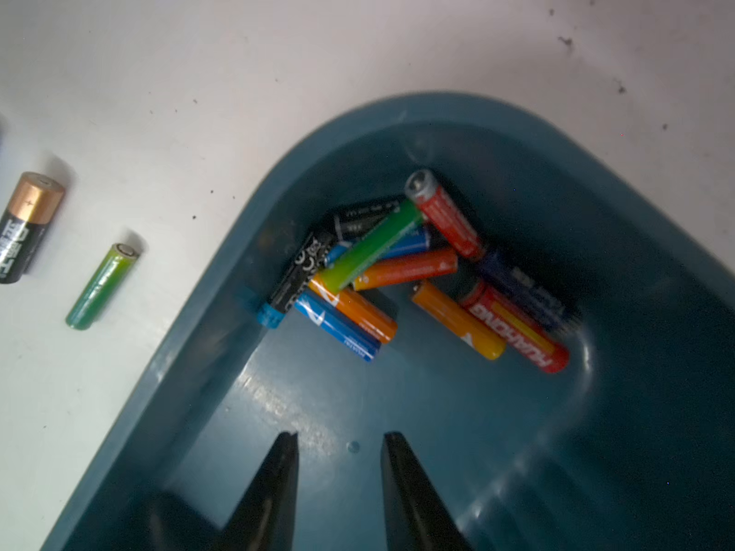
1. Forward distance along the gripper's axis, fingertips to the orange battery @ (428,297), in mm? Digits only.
48
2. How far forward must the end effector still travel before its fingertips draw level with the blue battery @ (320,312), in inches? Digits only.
1.9
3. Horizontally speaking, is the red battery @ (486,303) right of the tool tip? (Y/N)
Y.
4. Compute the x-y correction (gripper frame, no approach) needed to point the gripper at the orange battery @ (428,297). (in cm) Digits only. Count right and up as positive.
+3.8, +2.3
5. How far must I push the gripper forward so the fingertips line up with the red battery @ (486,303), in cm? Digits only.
4.3
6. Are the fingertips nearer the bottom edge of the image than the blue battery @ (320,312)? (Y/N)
Y.
